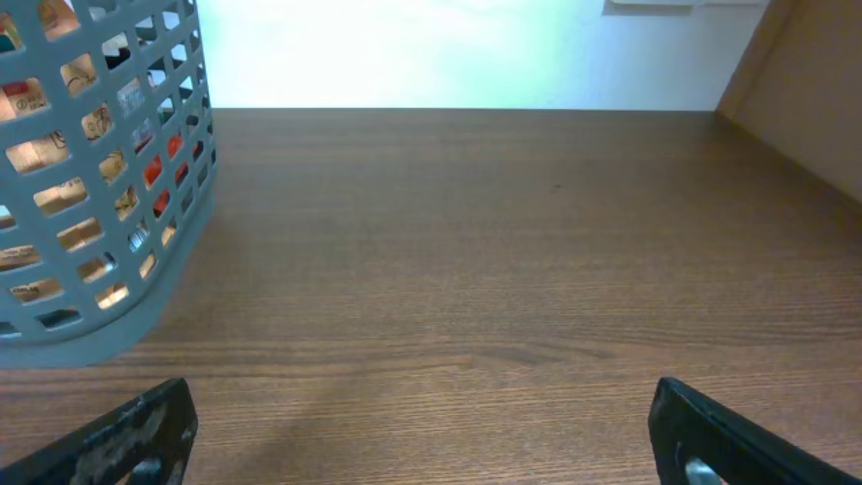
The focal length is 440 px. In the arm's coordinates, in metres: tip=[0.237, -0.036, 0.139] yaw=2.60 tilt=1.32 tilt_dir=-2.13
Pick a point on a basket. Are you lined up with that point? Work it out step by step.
Basket: at (109, 143)
Where the gripper would land if it went straight down: below the image
Offset right in the image ~ -0.162 m
Offset up in the image ~ 0.151 m
Image right, in the arm's axes = (cos(yaw), sin(yaw)) = (cos(2.60), sin(2.60)) = (-0.857, 0.516)
Image up, in the arm's axes = (-sin(yaw), cos(yaw)) = (-0.516, -0.857)
Move = offset right * image right + offset up * image up = -0.162 * (-0.857, 0.516) + 0.151 * (-0.516, -0.857) = (0.061, -0.213) m
Target = tip + move = (0.237, -0.036) + (0.061, -0.213) = (0.298, -0.249) m
Length of the move = sqrt(0.061**2 + (-0.213)**2) = 0.222 m
Lined up (within 0.02 m)? 0.222 >= 0.02, so no
